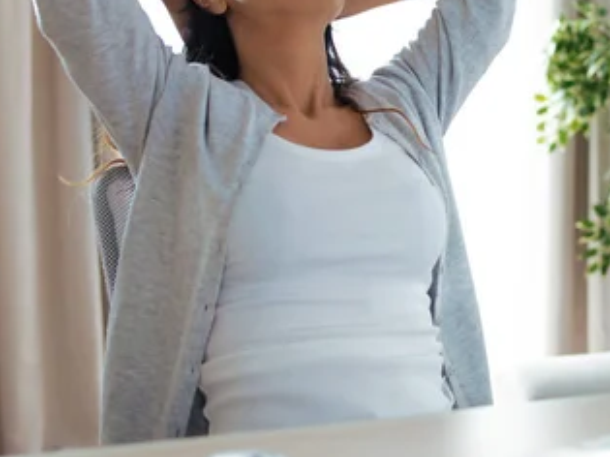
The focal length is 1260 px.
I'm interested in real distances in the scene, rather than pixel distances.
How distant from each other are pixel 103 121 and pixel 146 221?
0.13m

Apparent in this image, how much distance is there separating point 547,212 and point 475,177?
0.22m

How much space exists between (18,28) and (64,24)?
5.39ft

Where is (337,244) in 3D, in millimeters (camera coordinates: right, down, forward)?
(38, 19, 1439)

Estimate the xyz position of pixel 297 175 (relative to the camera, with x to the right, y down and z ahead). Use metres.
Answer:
(-0.01, -0.06, 1.46)

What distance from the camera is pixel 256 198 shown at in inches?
56.5

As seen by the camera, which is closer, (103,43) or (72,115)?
(103,43)

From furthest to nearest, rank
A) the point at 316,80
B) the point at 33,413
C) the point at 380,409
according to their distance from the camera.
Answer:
1. the point at 33,413
2. the point at 316,80
3. the point at 380,409

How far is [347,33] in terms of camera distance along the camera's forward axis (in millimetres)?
3333

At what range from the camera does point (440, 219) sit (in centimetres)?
156

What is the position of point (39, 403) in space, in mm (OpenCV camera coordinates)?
(-631, 416, 3063)

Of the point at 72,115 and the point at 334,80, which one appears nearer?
the point at 334,80

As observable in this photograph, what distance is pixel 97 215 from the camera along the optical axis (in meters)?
1.57

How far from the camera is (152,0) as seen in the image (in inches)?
123

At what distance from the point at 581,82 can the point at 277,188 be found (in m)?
1.91

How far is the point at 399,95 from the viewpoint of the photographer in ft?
5.40

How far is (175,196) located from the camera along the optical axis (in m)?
1.46

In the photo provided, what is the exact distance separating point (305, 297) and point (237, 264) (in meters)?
0.09

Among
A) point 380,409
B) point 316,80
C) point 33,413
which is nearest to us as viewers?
point 380,409

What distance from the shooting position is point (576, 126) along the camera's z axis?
3.21 meters

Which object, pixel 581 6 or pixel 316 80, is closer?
pixel 316 80

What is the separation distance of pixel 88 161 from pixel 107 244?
1.54 m

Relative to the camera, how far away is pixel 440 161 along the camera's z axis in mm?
1617
